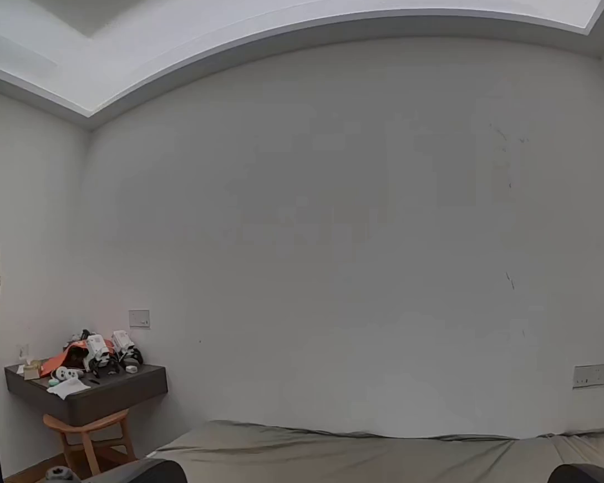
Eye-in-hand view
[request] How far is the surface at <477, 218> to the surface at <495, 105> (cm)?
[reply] 54.5 centimeters
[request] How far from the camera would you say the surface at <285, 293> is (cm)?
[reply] 131.1 centimeters
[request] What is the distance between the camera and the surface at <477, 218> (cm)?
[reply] 109.7 centimeters
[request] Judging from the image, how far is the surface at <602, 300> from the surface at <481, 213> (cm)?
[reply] 64.5 centimeters
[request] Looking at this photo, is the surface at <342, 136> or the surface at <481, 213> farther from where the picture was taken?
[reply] the surface at <342, 136>
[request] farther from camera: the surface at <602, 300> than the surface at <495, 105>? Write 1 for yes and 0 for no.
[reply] 0
